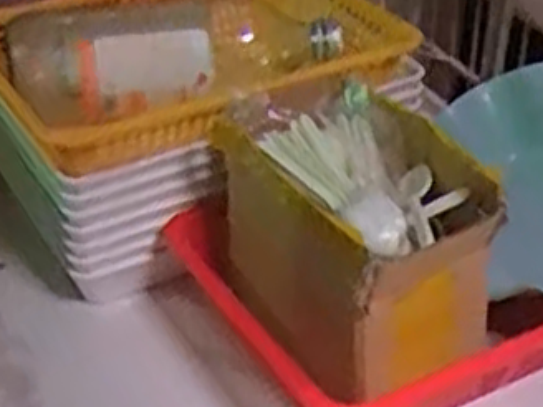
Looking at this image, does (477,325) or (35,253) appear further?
(35,253)

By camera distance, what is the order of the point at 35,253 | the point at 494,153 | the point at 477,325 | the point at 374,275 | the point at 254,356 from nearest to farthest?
the point at 374,275, the point at 477,325, the point at 254,356, the point at 494,153, the point at 35,253

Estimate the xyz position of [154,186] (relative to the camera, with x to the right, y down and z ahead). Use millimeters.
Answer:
(-80, -12, 753)

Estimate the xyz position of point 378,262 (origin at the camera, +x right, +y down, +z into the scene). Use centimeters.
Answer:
(5.7, 3.2, 59.2)

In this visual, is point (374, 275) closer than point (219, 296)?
Yes

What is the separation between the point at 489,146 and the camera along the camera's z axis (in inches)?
32.84

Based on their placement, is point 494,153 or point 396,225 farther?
point 494,153

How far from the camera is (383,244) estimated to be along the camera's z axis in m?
0.629

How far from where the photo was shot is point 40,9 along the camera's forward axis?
804mm

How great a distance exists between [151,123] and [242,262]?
4.46 inches

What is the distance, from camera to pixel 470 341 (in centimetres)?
67.7

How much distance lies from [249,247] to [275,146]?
85mm

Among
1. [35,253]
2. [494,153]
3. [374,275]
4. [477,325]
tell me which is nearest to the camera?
[374,275]

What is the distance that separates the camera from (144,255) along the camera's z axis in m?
0.787

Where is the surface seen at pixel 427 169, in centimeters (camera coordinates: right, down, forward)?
(9.9, -2.1, 69.6)

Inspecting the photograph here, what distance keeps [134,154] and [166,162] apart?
0.024 meters

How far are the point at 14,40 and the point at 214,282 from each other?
0.756ft

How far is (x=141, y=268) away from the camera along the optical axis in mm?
794

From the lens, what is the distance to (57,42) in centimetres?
80.7

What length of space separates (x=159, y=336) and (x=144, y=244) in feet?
0.218

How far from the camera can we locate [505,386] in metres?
0.719

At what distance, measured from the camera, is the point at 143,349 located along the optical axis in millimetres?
767

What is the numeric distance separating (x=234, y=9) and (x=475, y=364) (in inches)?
16.10
